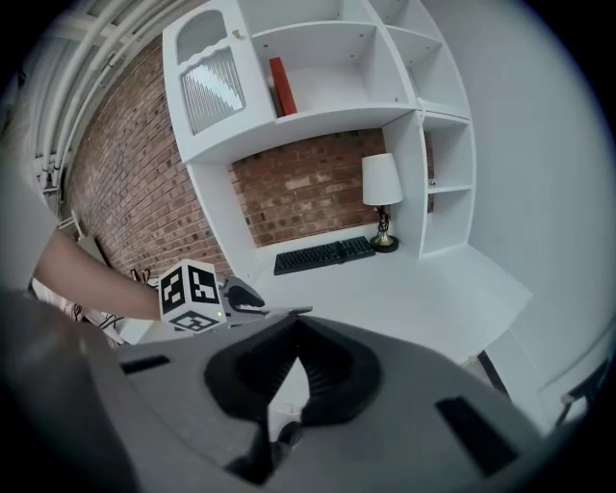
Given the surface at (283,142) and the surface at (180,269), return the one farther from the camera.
surface at (283,142)
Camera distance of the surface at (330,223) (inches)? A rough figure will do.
29
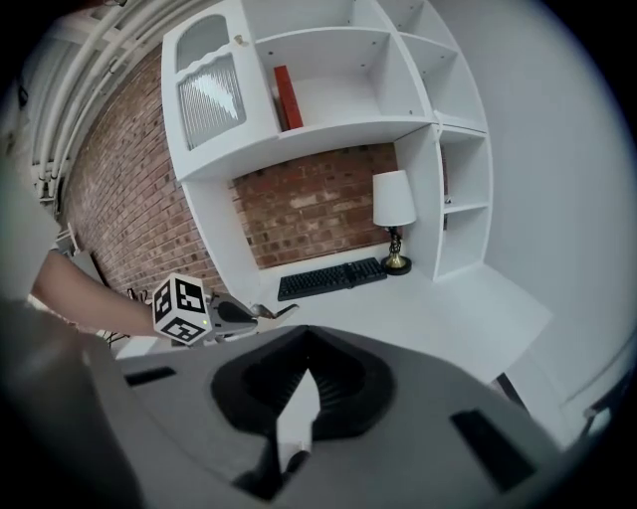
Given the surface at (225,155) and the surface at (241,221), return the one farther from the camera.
surface at (241,221)
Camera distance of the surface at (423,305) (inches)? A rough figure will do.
15
